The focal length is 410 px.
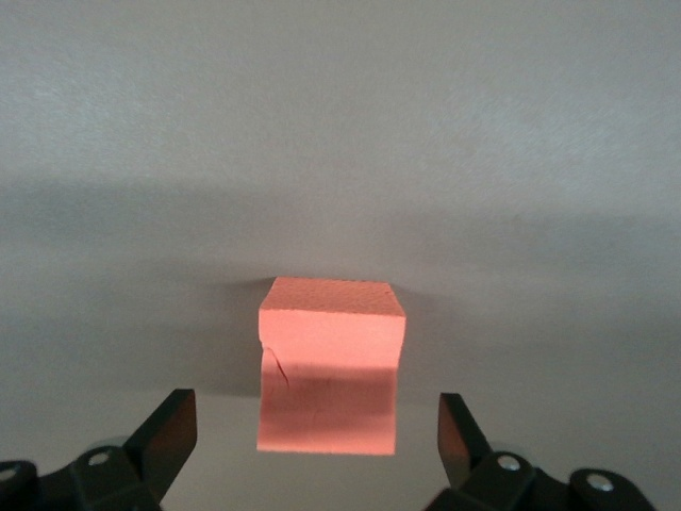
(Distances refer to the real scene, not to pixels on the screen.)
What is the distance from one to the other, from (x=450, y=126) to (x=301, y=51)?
0.081m

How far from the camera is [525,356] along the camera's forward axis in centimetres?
22.9

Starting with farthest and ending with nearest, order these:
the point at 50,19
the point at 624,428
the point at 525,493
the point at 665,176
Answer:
the point at 624,428, the point at 665,176, the point at 50,19, the point at 525,493

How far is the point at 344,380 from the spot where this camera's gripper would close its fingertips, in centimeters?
1.8

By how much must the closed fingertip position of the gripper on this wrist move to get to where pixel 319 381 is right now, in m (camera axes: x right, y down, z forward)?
(0.000, -0.012, 0.007)

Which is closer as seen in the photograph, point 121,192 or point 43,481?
point 43,481

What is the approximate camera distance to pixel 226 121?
201 millimetres

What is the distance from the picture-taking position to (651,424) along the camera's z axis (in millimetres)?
239

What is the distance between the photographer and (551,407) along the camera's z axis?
236 mm

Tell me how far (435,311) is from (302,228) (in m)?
0.084

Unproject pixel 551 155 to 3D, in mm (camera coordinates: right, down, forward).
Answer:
(106, -53, 208)

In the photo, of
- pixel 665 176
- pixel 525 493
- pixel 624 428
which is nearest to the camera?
pixel 525 493

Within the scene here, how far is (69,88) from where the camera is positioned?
196 millimetres

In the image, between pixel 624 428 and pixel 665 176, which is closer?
pixel 665 176

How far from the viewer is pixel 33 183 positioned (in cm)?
20.4

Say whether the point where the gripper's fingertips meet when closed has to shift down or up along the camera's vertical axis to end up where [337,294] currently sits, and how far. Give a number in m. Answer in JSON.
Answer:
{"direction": "up", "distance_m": 0.046}

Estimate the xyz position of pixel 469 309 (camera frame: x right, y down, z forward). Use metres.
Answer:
(0.068, 0.027, 0.223)

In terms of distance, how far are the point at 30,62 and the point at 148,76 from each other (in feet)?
0.180

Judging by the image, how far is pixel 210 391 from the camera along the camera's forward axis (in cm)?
22.8

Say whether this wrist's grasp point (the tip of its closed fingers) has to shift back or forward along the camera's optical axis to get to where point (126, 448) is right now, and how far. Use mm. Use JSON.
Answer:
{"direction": "back", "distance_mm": 51}

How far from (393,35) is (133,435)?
0.637ft

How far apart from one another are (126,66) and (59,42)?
3.2 cm

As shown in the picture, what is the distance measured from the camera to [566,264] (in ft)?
0.720

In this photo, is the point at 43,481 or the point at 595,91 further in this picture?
the point at 595,91

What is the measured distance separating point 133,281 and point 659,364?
294 mm

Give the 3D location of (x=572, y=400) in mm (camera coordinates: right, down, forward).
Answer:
(132, 81, 235)

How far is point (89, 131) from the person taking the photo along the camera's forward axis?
20.0 cm
